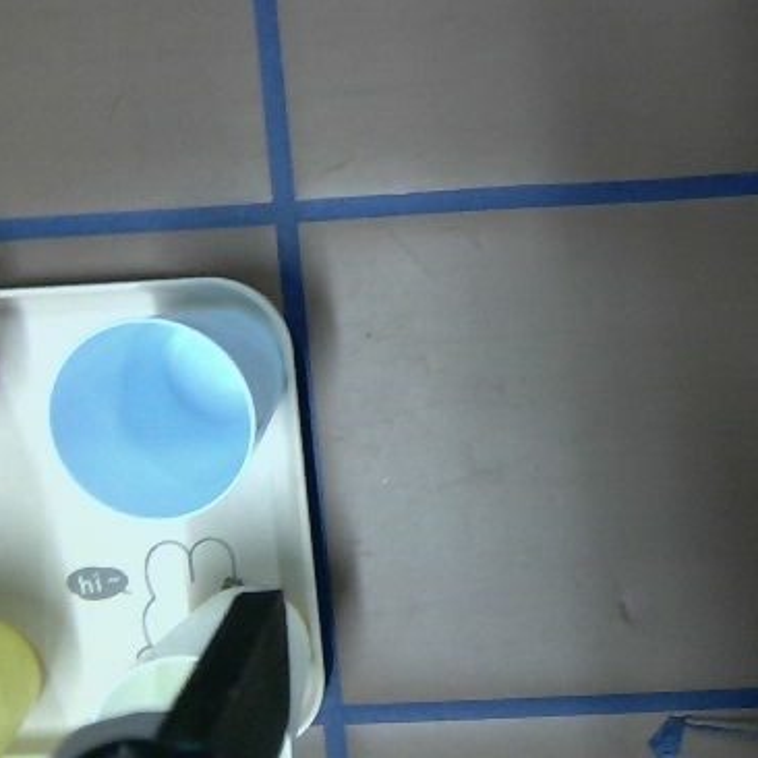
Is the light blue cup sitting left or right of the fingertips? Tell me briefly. Left.
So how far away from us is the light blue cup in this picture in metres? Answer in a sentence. It's 0.409 m away.
